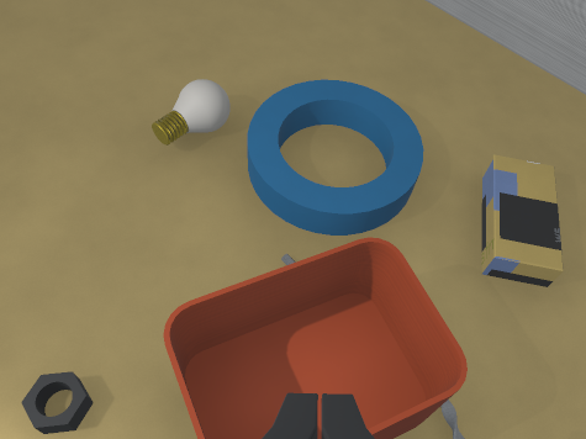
How much distance separates the camera from the bulb at (x=194, y=111)? In cm, please.
35.0
Not the pixel distance, the real one: how far is the point at (x=450, y=20) from the bin at (x=312, y=347)? In cm, please.
32.9
Figure out whether the nut at (x=46, y=392) or the box at (x=521, y=222) is nearer the camera.
nut
the depth at the point at (x=450, y=20)? In cm, please.
46.8
how far away is the bin at (x=312, y=347) from the camera in this shot
In cm, please.
28.8
